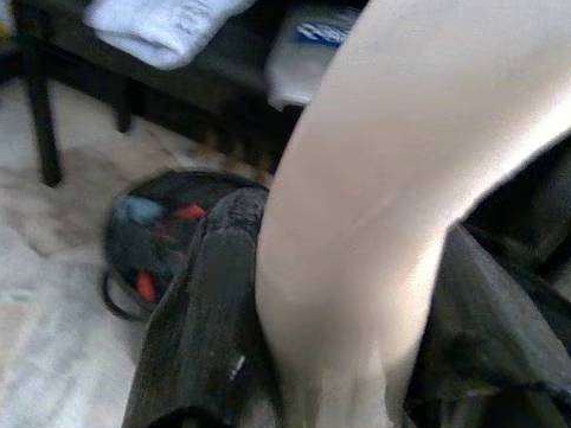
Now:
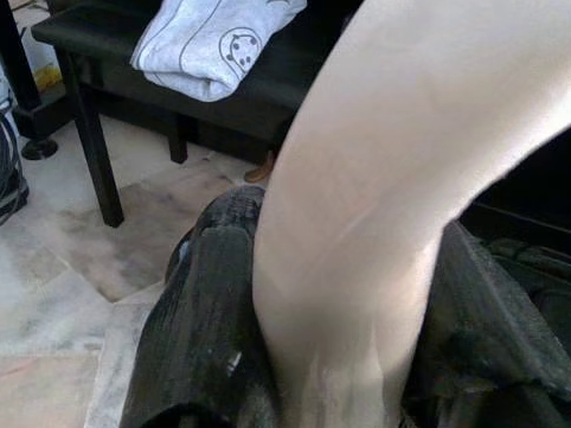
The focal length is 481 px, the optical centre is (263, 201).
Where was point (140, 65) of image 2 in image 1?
[95, 24]
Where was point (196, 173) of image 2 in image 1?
[138, 144]
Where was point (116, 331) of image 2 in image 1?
[45, 285]
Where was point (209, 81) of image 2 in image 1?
[162, 48]
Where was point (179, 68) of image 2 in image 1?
[134, 32]
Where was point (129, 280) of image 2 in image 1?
[63, 238]
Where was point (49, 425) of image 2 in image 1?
out of view
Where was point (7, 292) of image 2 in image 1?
out of view
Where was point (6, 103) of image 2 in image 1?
out of view
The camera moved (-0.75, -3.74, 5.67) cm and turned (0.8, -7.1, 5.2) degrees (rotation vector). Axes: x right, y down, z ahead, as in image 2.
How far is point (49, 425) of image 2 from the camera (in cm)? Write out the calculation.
In image 1: out of view, so can't triangulate
Depth by eye ≈ 74.2 cm
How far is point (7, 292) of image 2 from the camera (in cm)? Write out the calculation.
In image 1: out of view, so can't triangulate
Depth by eye ≈ 90.9 cm
